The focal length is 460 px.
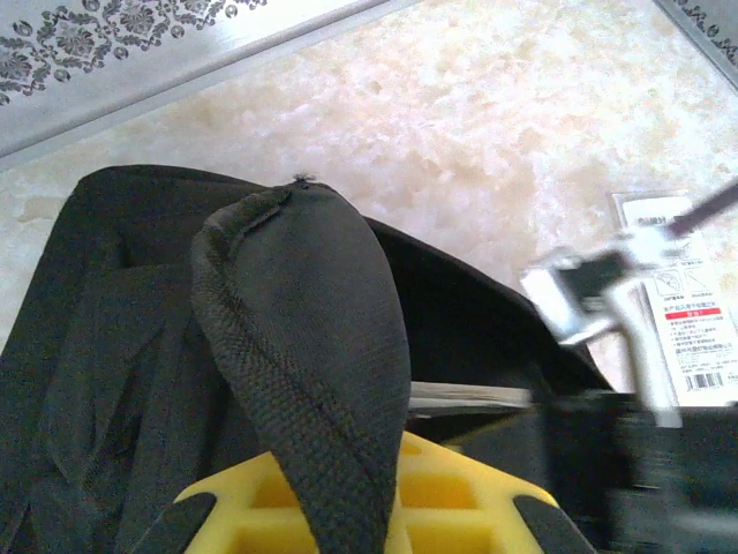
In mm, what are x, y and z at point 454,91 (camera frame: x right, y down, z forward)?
(104, -211, 504)

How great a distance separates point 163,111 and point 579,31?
19.29 inches

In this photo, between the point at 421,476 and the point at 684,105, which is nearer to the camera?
the point at 421,476

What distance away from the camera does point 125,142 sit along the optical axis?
47.0cm

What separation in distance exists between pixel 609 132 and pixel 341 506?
55.2cm

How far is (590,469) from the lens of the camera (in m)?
0.162

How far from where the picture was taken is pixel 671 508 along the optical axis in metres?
0.138

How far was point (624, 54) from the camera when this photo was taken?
0.529 metres

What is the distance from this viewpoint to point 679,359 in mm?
424

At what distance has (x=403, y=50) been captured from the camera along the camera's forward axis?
0.517m

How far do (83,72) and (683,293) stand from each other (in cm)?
63.4

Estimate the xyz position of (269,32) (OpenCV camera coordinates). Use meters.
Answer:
(-0.105, -0.283, 0.514)

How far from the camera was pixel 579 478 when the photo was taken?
163mm

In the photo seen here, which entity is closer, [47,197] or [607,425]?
[607,425]

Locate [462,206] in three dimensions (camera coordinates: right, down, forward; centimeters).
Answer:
(10.4, -7.6, 46.3)

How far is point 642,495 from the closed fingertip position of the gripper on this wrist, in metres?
0.106

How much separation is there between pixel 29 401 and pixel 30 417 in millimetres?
11

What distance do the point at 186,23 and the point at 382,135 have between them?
0.228 m

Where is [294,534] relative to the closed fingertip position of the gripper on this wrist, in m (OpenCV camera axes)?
(-0.010, -0.001, -0.034)

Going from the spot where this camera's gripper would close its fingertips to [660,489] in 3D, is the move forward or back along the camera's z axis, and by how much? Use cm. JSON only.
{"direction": "forward", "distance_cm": 4.7}

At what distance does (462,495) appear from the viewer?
0.231 ft

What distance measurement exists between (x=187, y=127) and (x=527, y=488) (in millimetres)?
500

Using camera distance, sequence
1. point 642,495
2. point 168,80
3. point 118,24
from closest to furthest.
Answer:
point 642,495 → point 118,24 → point 168,80

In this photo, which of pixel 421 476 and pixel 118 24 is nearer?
pixel 421 476

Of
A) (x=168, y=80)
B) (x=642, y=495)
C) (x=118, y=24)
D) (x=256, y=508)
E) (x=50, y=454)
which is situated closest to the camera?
(x=256, y=508)

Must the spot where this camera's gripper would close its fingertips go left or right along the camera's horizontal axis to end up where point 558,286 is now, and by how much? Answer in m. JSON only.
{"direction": "right", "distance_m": 0.079}

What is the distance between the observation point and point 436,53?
1.700 ft
